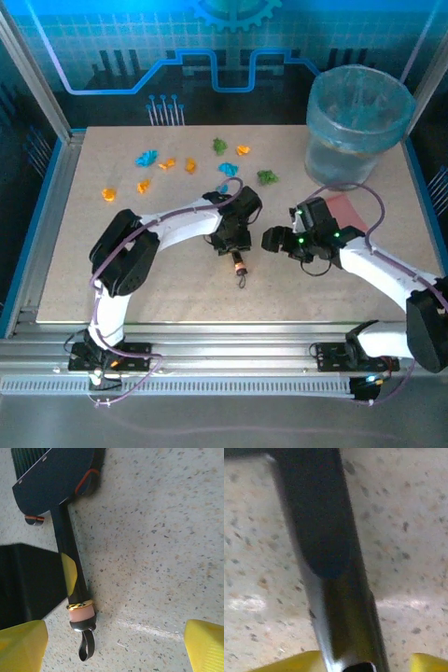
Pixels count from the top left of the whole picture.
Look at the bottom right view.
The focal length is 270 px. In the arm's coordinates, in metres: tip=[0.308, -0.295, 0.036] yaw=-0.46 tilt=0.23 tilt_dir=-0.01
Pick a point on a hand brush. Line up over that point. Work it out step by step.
Hand brush: pixel (333, 589)
Where the gripper would land: (365, 667)
Error right in the image ≈ -0.009 m
Error up in the image ≈ 0.031 m
Image right, in the arm's axes = (cos(yaw), sin(yaw)) = (cos(-0.46), sin(-0.46)) = (0.896, -0.444)
Image up, in the arm's axes = (-sin(yaw), cos(yaw)) = (0.444, 0.896)
Move = error right × image right + error up × image up = -0.009 × (0.896, -0.444) + 0.031 × (0.444, 0.896) = (0.006, 0.032) m
New position = tip + move = (0.308, -0.295) + (0.006, 0.032) = (0.314, -0.263) m
Length of the move = √(0.006² + 0.032²) = 0.033 m
Lined up before moving (within 0.02 m)? 0.033 ≥ 0.02, so no
